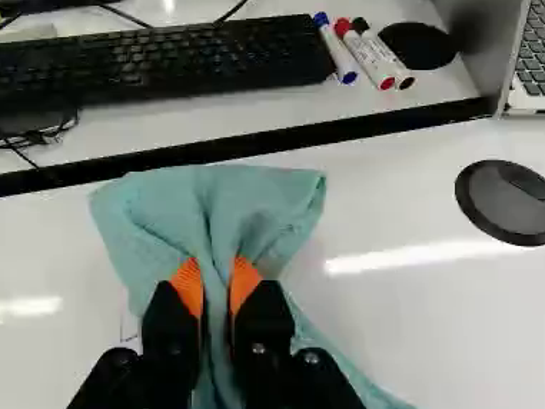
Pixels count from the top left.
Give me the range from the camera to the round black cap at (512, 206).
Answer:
about 33.8 cm
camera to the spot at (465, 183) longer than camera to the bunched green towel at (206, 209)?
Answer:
yes
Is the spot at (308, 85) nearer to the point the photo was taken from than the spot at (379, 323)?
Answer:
no
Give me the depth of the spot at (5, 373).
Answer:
about 22.4 cm
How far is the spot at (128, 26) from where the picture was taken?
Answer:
about 44.6 cm
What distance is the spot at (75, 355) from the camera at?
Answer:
about 23.7 cm
